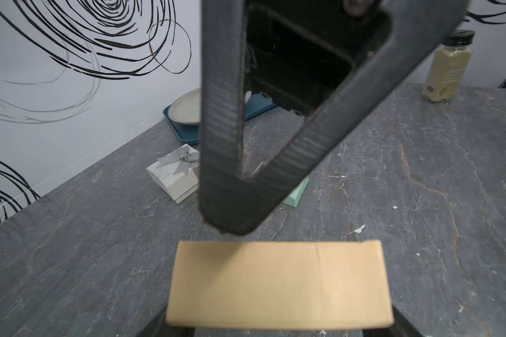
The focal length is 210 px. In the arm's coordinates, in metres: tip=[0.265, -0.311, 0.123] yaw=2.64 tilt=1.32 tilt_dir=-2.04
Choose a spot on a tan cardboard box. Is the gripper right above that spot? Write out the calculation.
Tan cardboard box: at (274, 281)
Going straight down, the gripper lands at: (280, 290)
Gap right in the image ≈ 0.002 m
Gap up in the image ≈ -0.007 m, after correcting for the viewing angle (in raw pixels, the point is above the landing spot)
Image right, in the arm's axes = (cos(yaw), sin(yaw)) = (cos(2.64), sin(2.64)) = (-0.877, 0.481)
Image up, in the arm's axes = (-sin(yaw), cos(yaw)) = (-0.481, -0.877)
Move = gap right × image right + gap up × image up = 0.002 × (-0.877, 0.481) + (-0.007) × (-0.481, -0.877) = (0.002, 0.007) m
Goal = tip + move = (0.265, -0.311) + (0.002, 0.007) = (0.267, -0.304) m
Distance to move = √(0.002² + 0.007²) = 0.007 m
Lined up (within 0.02 m)? 0.007 < 0.02, so yes
